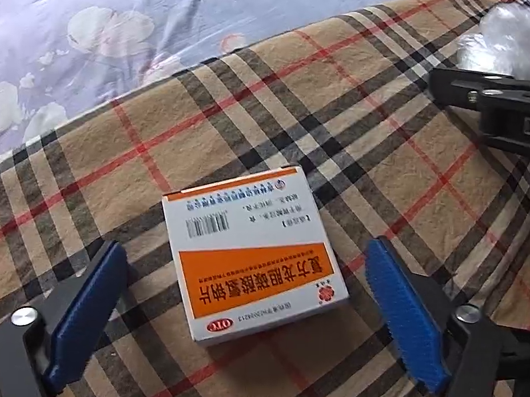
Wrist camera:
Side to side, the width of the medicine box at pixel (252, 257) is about 5cm.
